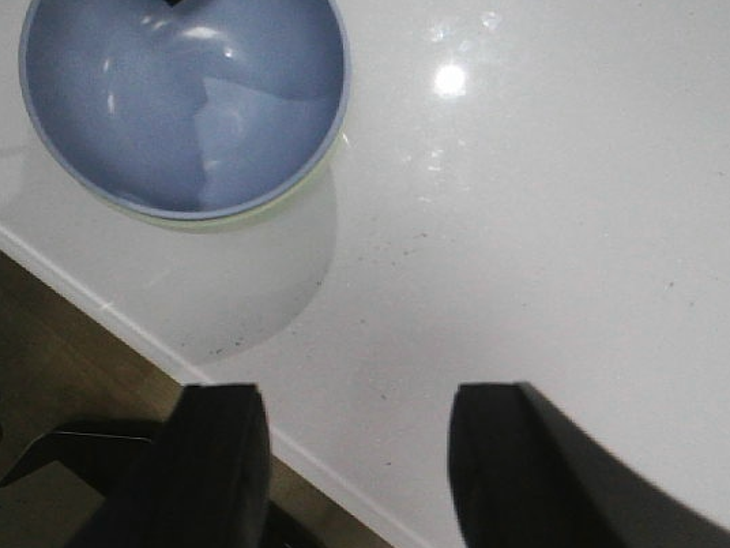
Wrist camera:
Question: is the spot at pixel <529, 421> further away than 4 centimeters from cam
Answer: yes

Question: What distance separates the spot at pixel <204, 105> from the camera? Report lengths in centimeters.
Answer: around 33.7 centimeters

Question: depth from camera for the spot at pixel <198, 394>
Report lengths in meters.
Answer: around 0.102 meters

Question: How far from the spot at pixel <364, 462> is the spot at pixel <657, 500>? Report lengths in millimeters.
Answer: around 235 millimeters

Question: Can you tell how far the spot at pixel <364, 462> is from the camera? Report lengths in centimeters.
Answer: around 30.4 centimeters

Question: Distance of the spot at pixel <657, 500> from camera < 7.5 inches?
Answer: yes

